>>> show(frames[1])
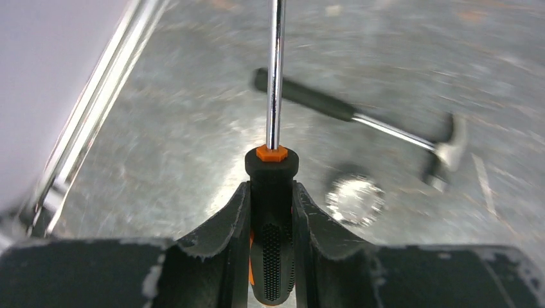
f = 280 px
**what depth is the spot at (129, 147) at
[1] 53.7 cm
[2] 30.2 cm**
2

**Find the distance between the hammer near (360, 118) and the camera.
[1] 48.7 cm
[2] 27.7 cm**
2

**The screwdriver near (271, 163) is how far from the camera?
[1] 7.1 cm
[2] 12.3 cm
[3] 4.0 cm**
2

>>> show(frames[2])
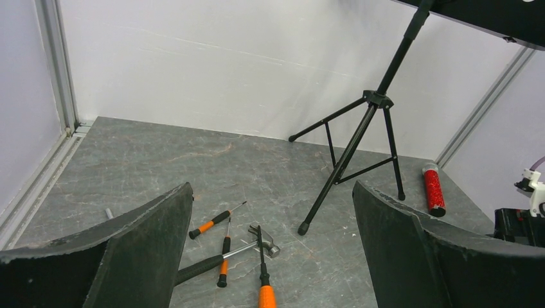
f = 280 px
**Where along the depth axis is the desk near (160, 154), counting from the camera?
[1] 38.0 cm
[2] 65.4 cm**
2

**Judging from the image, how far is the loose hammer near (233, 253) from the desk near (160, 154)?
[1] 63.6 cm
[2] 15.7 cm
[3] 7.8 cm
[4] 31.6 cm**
4

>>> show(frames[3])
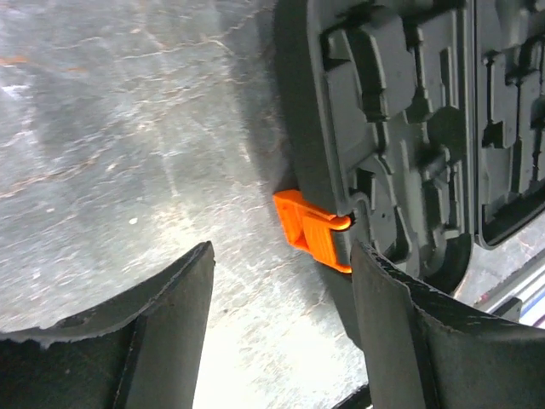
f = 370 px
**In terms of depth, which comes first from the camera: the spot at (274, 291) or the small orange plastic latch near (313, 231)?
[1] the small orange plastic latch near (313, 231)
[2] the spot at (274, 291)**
1

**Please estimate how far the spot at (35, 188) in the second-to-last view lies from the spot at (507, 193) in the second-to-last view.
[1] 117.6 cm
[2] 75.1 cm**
1

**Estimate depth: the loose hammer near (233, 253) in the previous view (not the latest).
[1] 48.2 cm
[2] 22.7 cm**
1

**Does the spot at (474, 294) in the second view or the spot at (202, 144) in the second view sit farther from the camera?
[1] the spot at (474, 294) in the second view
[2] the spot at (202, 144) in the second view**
2

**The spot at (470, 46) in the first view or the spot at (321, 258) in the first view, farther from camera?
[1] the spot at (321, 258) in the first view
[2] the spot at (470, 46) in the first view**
2

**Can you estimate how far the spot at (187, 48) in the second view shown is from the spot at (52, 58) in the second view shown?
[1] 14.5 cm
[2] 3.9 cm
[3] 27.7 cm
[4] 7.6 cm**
3

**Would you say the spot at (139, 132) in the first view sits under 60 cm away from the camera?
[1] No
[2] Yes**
2

